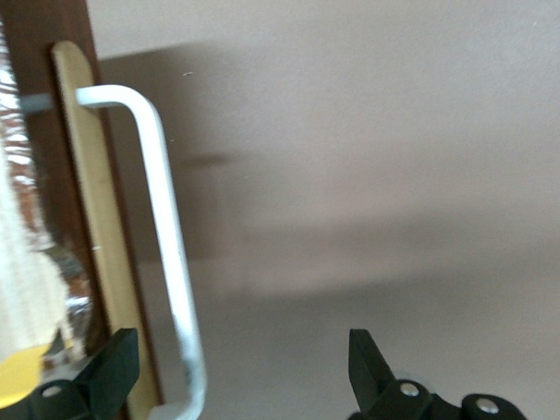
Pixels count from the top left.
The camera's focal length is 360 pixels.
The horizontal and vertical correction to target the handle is 0.060 meters to the left and 0.109 meters up.
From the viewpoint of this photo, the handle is 0.155 meters away.
